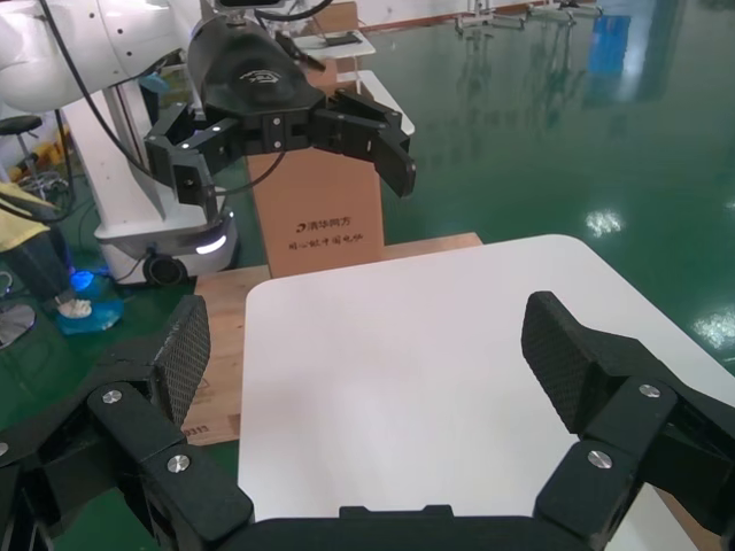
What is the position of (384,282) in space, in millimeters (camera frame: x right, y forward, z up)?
(24, 783, -12)

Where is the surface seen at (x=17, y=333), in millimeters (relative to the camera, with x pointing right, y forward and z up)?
(-1492, 2034, -247)

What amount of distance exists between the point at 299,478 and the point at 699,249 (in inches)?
79.50

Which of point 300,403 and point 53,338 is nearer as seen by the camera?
point 300,403

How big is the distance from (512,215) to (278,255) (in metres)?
1.159

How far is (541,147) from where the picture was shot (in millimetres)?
2788

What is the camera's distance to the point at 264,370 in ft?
2.062

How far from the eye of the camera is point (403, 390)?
1.959 feet

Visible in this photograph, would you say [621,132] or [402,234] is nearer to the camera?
[402,234]

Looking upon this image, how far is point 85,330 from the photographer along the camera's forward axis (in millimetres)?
1994

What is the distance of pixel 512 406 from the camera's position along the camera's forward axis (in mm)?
577

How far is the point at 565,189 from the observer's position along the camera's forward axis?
2.394 metres

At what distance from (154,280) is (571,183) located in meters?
1.978

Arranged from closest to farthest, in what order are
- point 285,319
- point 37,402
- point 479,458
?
point 479,458, point 285,319, point 37,402

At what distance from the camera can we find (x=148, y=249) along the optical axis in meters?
2.106

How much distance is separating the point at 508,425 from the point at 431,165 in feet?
7.438

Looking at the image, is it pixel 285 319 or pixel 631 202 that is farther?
pixel 631 202

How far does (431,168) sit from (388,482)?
91.72 inches

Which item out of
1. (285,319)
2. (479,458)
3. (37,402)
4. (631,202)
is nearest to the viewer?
(479,458)

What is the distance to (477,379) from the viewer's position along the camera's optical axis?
2.012 ft

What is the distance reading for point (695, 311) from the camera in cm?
170.5

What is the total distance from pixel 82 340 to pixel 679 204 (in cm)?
261.6

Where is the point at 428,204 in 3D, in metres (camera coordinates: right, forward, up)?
(0.283, 2.372, 0.330)
